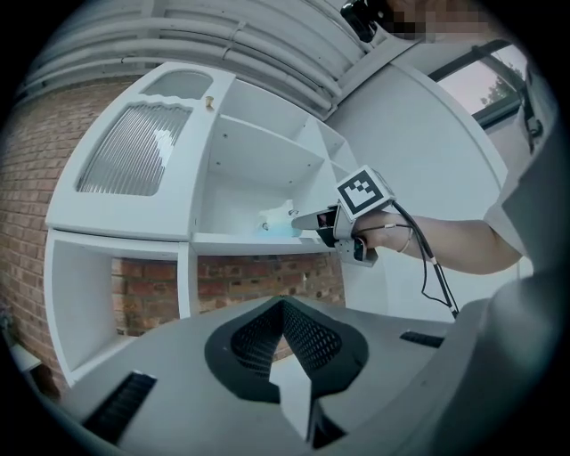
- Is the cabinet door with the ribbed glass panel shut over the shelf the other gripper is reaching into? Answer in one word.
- No
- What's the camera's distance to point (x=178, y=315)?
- 32.9 cm.
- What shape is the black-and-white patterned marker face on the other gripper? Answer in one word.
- Square
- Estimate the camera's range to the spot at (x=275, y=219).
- 31.0 cm.
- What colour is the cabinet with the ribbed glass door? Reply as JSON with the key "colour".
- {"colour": "white"}
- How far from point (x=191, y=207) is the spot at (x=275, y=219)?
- 17.9 cm.
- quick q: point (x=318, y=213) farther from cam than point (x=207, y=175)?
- No.
